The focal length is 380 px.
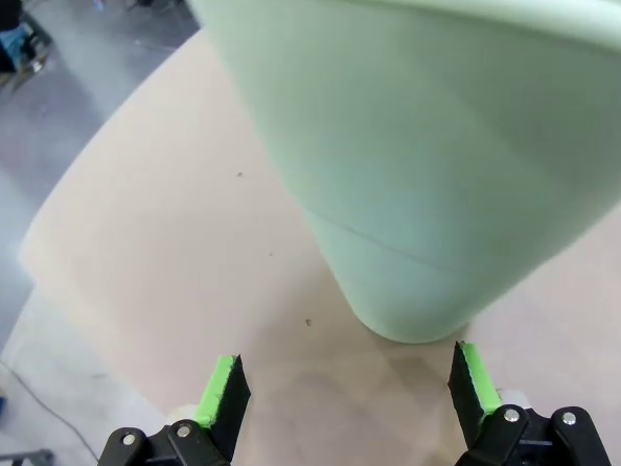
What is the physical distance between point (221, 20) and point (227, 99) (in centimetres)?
18.7

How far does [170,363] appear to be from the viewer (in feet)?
0.565

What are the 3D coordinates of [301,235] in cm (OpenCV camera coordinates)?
(-0.5, 0.1, 19.1)

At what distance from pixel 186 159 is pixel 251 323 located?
0.117 metres

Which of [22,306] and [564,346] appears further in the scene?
[22,306]

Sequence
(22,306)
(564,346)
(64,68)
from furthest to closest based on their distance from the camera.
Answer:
(64,68), (22,306), (564,346)

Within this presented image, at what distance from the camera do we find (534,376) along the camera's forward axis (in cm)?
14.1

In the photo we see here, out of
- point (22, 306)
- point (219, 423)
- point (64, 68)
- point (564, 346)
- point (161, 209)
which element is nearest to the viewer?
point (219, 423)

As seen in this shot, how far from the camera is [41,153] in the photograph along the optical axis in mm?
1615

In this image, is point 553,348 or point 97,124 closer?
point 553,348

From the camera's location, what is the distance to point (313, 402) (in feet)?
0.505

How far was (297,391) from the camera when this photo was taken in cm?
15.7

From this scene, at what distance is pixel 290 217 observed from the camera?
0.197 metres

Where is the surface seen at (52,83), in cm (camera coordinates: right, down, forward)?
(-168.4, -100.4, 193.8)

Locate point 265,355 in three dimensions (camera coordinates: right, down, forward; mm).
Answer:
(-21, 56, 167)

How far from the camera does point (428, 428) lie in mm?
141

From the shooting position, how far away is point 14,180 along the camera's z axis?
1581 millimetres

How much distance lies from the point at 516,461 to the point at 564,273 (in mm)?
115

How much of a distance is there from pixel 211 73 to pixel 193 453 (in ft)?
0.856

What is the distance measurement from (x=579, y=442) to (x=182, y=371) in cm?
16.7

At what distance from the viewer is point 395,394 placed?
150 millimetres

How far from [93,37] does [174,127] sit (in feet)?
8.753
